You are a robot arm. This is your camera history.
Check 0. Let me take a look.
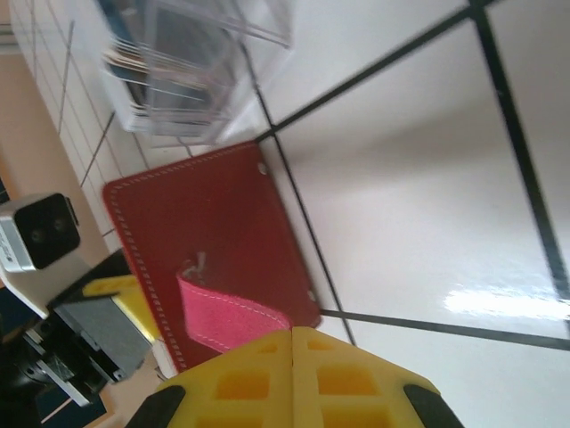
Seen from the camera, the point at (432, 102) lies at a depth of 11.0cm.
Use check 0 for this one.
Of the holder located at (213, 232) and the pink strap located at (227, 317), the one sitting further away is the holder.
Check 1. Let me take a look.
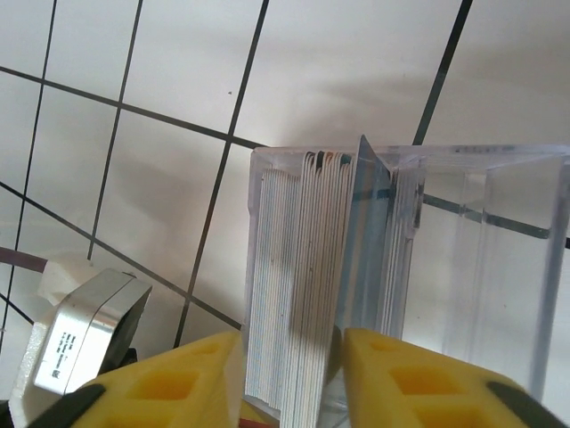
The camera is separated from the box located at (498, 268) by 14.1cm.
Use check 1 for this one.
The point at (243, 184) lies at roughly 19.7cm from the camera.
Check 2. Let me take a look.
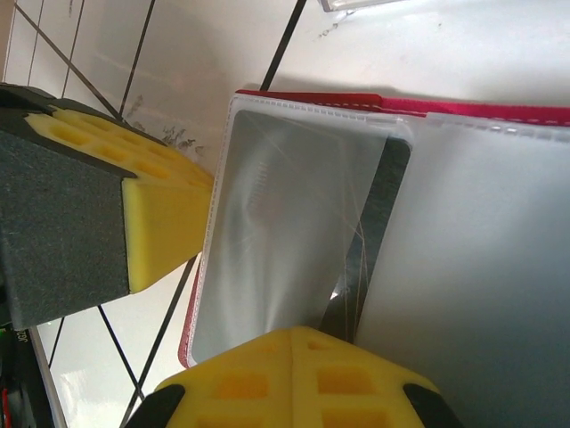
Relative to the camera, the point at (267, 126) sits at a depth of 10.2cm.
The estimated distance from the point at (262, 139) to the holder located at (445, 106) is 4.9cm.
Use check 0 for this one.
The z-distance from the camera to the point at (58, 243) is 22.5cm.
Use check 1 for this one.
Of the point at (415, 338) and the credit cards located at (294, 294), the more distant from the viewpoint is the point at (415, 338).
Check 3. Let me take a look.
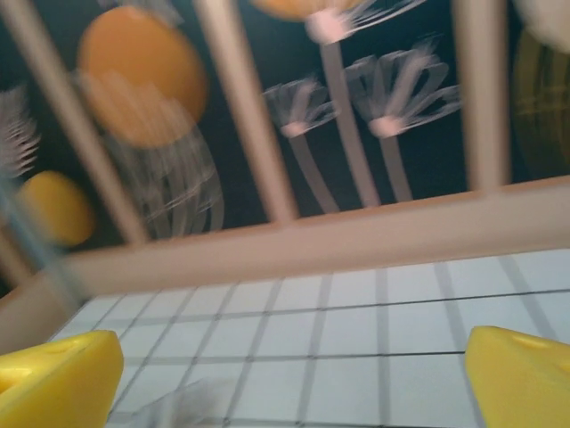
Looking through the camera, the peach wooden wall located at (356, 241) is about 66.1cm away.
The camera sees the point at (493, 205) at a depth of 57.5cm.
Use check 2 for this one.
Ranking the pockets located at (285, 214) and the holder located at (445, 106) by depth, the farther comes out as the pockets.
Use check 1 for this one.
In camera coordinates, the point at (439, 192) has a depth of 15.0cm.
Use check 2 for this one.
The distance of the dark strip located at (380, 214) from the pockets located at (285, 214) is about 2.8cm.
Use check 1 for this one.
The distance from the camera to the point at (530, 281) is 13.6cm.
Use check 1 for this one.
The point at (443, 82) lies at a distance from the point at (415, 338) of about 11.2cm.
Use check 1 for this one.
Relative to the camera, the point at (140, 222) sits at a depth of 23.7cm.
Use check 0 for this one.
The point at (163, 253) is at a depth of 14.2cm.
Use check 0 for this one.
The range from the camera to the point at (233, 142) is 20.4cm.
